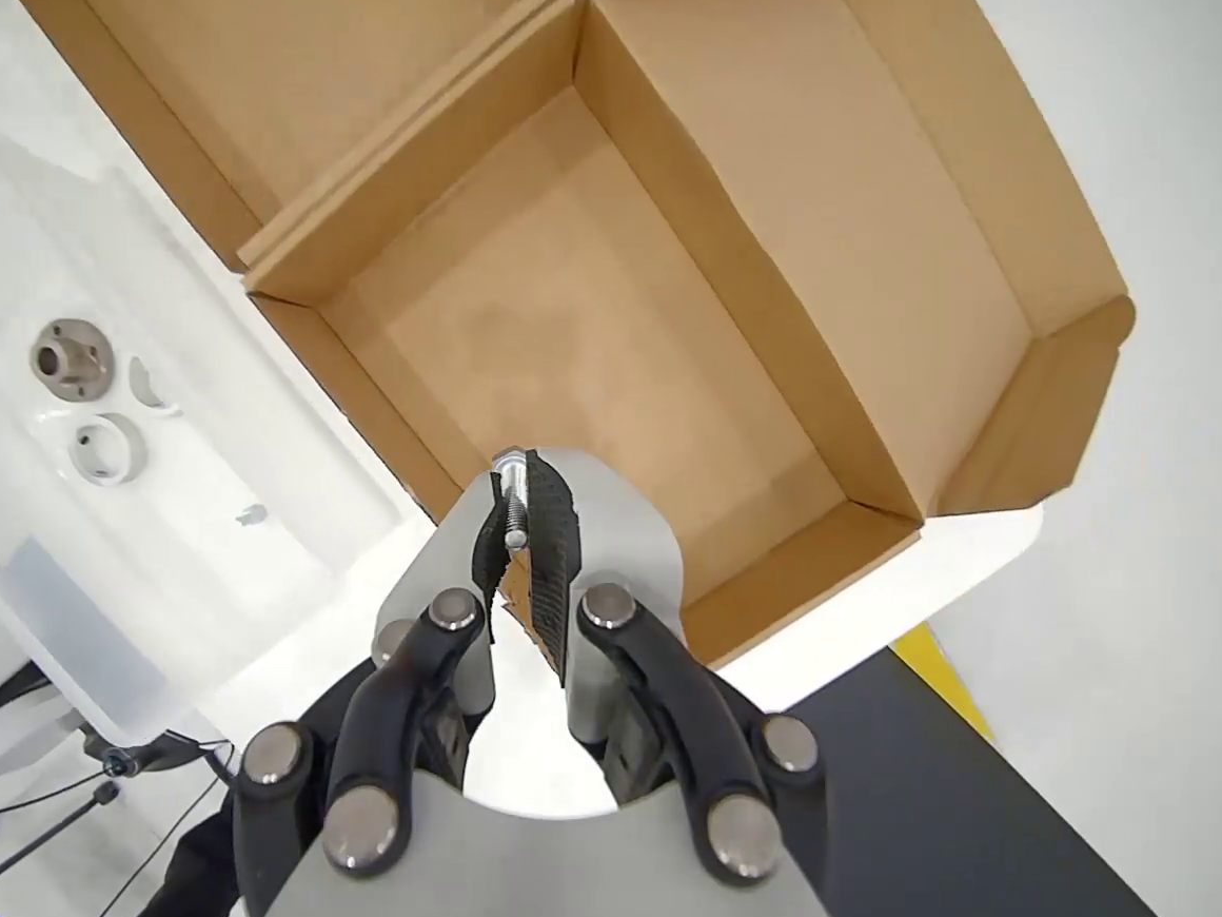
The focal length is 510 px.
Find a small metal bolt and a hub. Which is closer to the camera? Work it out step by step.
Small metal bolt: pixel (513, 494), depth ≈ 12.6 cm
Hub: pixel (67, 361), depth ≈ 31.0 cm
Compare the depths: 12.6 < 31.0
Closer to the camera: small metal bolt
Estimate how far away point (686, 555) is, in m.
0.338
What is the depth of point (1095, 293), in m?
0.316
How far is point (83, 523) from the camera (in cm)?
35.9
